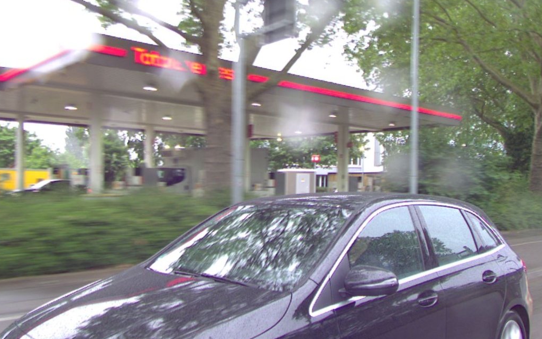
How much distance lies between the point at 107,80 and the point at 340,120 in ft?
51.8

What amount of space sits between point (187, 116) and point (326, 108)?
315 inches

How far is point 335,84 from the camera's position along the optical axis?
22828 mm

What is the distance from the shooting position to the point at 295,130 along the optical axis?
35.5 meters

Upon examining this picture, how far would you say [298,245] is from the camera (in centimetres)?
476

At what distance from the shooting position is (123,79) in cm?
1853

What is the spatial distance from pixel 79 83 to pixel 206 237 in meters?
16.9

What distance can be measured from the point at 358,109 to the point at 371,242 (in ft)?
76.5

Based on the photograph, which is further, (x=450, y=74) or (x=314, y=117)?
(x=450, y=74)

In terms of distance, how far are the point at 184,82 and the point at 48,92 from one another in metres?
6.09

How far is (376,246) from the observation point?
382 centimetres

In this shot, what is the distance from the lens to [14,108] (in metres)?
25.5

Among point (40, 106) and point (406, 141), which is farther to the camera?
point (40, 106)

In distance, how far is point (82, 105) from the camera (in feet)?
81.0

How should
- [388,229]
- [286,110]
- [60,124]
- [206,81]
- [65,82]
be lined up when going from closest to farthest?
[388,229], [206,81], [65,82], [286,110], [60,124]

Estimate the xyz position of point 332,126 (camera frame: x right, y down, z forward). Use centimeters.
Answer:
(381, -263, 3410)

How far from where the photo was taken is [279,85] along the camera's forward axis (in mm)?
20425

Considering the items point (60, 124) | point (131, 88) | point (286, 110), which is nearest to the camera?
point (131, 88)

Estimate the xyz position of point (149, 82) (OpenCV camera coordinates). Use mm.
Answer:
(-4499, -3088, 19086)

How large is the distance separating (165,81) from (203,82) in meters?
4.18

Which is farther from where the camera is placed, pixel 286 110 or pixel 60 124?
pixel 60 124

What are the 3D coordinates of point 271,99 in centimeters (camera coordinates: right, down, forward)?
(-5, -294, 2306)

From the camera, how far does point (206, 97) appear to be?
15.4m
